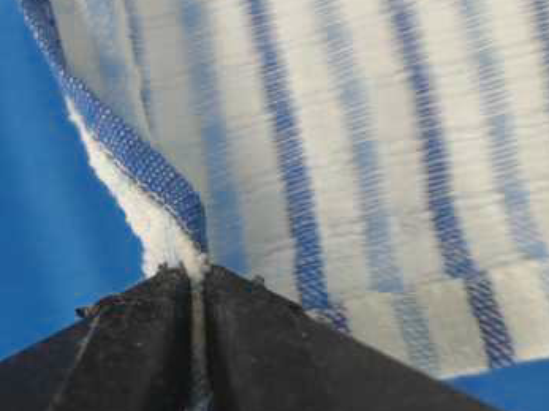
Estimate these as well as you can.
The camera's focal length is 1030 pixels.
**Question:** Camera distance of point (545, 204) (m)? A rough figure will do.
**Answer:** 0.19

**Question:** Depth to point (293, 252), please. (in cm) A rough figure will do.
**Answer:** 19

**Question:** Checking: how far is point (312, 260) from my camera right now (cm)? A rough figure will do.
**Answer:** 19

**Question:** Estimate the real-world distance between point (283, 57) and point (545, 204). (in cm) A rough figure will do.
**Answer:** 6

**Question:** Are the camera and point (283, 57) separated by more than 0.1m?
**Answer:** yep

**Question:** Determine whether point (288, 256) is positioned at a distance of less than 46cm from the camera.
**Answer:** yep

